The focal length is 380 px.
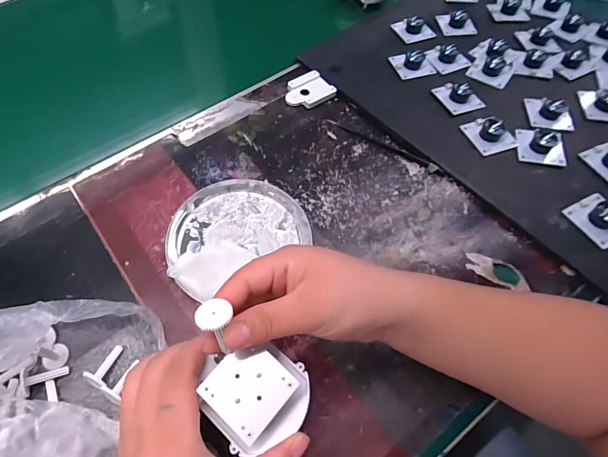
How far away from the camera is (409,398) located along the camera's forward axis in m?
0.299

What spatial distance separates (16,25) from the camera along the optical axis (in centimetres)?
57.2

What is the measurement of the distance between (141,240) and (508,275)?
32.8 centimetres

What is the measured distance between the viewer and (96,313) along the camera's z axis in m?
0.260

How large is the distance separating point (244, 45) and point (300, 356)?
32.89 inches

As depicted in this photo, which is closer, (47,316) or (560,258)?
(47,316)

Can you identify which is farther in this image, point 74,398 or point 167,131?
point 167,131

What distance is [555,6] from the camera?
1.828ft

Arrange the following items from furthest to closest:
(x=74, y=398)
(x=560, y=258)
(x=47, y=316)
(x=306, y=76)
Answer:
(x=306, y=76), (x=560, y=258), (x=74, y=398), (x=47, y=316)

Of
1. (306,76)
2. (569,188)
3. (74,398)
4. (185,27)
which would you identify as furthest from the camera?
(185,27)

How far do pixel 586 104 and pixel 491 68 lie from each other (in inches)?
4.21

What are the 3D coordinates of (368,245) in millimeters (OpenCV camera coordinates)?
(57, 14, 357)

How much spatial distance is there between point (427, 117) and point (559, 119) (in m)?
0.138

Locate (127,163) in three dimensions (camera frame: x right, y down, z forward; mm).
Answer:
(-190, -70, 382)

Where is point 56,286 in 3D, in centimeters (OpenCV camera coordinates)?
(-22.1, 5.1, 31.2)

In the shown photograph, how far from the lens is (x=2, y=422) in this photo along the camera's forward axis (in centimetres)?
23.8

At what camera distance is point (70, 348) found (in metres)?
0.286

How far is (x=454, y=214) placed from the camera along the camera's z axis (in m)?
0.381

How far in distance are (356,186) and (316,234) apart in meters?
0.070

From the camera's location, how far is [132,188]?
0.367 m

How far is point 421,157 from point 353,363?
222 mm

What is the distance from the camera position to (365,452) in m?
0.276

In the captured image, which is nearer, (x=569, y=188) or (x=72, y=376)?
(x=72, y=376)
